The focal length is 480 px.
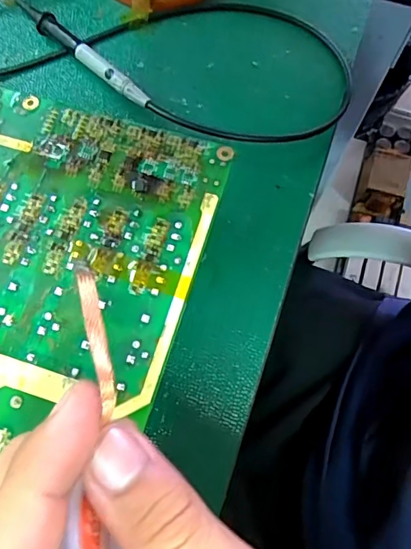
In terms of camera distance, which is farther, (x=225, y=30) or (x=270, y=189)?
(x=225, y=30)

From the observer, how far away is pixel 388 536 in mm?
284

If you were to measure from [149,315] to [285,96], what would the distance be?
153 mm

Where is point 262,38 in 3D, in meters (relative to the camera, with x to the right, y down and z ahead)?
(0.033, -0.135, 0.280)

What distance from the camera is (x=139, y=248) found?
20.0cm

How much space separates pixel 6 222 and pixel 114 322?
66 mm

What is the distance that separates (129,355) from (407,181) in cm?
80.4

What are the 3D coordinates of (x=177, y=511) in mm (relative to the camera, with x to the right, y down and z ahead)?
(-6, 54, 109)

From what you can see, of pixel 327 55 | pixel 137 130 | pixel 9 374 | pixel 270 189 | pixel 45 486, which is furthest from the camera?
pixel 327 55

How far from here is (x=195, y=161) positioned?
0.214 m

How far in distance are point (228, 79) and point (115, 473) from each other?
0.224m

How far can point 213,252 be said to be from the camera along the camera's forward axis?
0.779 feet

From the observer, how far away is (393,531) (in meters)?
0.284

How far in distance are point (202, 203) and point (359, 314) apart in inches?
10.62

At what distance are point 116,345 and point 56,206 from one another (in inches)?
2.65

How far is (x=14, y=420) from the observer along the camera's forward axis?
0.580 ft

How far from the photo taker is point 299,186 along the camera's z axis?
0.251 meters

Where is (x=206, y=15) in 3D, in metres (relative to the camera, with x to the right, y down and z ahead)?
(0.000, -0.152, 0.283)

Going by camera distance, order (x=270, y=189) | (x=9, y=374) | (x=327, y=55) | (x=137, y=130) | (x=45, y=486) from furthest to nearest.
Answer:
(x=327, y=55), (x=270, y=189), (x=137, y=130), (x=9, y=374), (x=45, y=486)

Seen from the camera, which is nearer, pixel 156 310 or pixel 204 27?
pixel 156 310

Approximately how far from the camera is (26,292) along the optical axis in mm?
194

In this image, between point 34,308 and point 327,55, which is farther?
point 327,55

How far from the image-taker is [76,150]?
0.706ft
